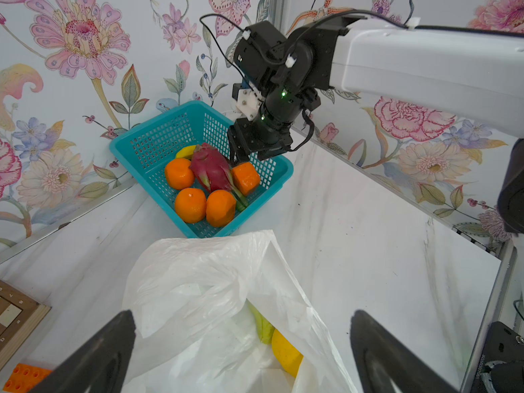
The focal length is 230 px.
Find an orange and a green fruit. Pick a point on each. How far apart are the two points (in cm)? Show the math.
Orange: at (179, 175), depth ~ 53.1 cm
Green fruit: at (262, 328), depth ~ 37.0 cm
Gap in the image plane ~ 30.6 cm
Depth gap = 53.1 - 37.0 = 16.1 cm
Distance = sqrt(gap in the image plane**2 + depth gap**2) = sqrt(30.6**2 + 16.1**2) = 34.6 cm
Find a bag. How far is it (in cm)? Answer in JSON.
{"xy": [202, 357], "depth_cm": 36.7}
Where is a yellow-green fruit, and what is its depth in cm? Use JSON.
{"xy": [289, 357], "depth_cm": 32.0}
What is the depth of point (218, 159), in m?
0.513
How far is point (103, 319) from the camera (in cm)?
39.9
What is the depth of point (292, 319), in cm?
24.2
